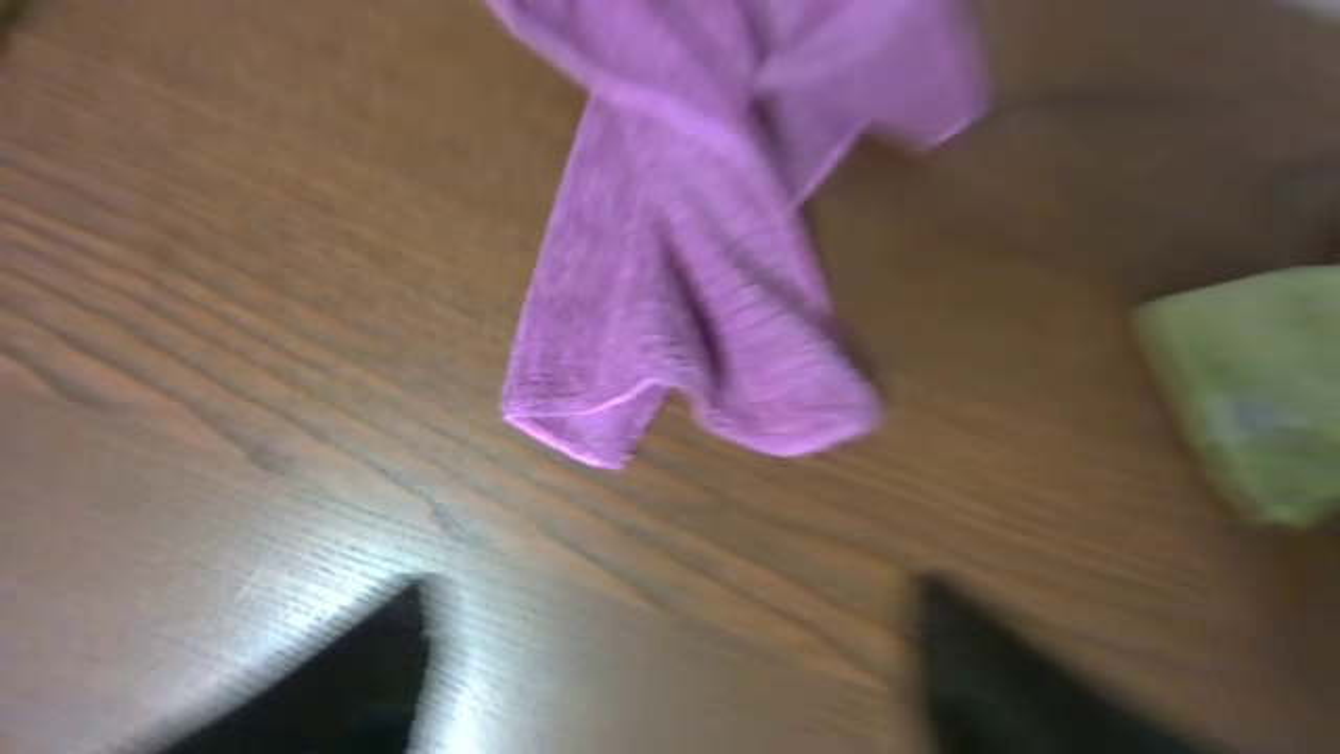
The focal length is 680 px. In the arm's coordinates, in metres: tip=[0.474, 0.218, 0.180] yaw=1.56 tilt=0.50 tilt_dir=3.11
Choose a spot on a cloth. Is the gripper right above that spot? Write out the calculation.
Cloth: at (1240, 338)
Going straight down, the gripper lands at: (660, 491)
Error right in the picture ≈ 0.242 m
Error up in the picture ≈ 0.066 m
Picture right, in the arm's axes = (cos(yaw), sin(yaw)) = (cos(1.56), sin(1.56)) = (0.011, 1.000)
Picture up, in the arm's axes = (-sin(yaw), cos(yaw)) = (-1.000, 0.011)
Move = error right × picture right + error up × picture up = 0.242 × (0.011, 1.000) + 0.066 × (-1.000, 0.011) = (-0.063, 0.243) m
New position = tip + move = (0.474, 0.218) + (-0.063, 0.243) = (0.411, 0.461) m
Distance to move = √((-0.063)² + 0.243²) = 0.251 m
Lined up (within 0.02 m)? 0.251 ≥ 0.02, so no
